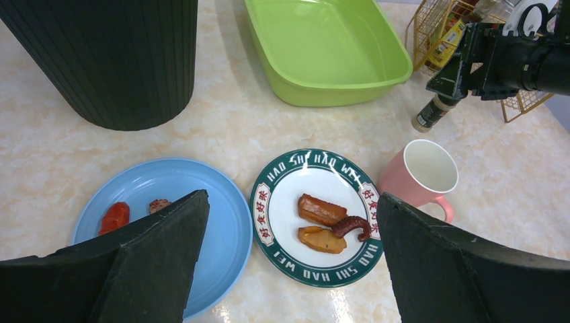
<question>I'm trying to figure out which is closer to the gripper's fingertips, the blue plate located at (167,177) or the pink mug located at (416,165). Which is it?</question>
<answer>the blue plate</answer>
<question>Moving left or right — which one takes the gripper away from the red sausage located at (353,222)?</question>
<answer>left</answer>
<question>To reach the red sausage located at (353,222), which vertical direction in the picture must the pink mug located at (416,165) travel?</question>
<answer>down</answer>
